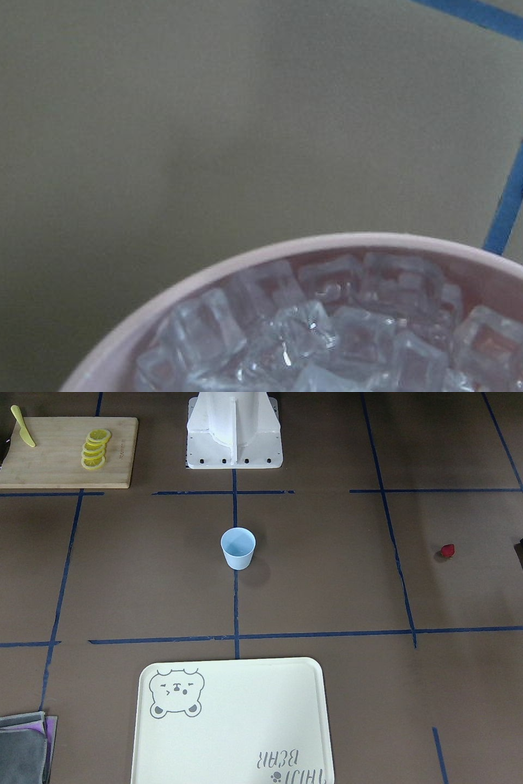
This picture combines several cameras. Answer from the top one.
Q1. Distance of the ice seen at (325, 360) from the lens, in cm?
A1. 18.1 cm

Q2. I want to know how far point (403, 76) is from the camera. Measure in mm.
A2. 226 mm

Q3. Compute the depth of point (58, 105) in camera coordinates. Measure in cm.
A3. 22.9 cm

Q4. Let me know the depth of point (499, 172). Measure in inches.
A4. 9.0 in

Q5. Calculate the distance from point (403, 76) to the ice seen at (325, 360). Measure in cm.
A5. 12.7 cm

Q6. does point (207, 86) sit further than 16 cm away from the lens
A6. yes

